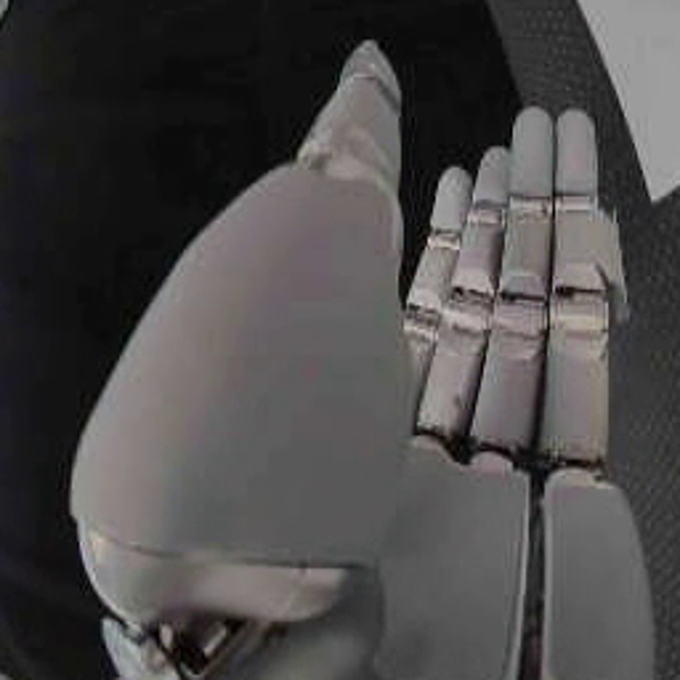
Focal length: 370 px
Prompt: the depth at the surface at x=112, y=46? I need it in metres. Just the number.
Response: 0.799

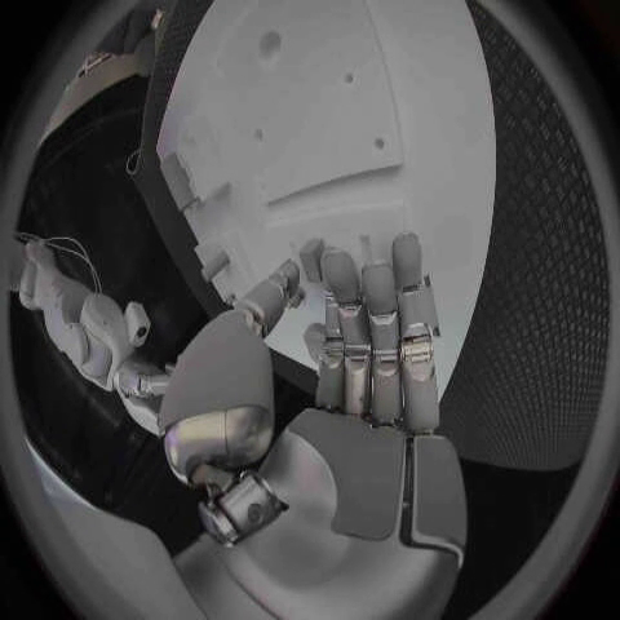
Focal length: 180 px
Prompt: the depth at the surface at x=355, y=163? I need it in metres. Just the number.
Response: 0.083

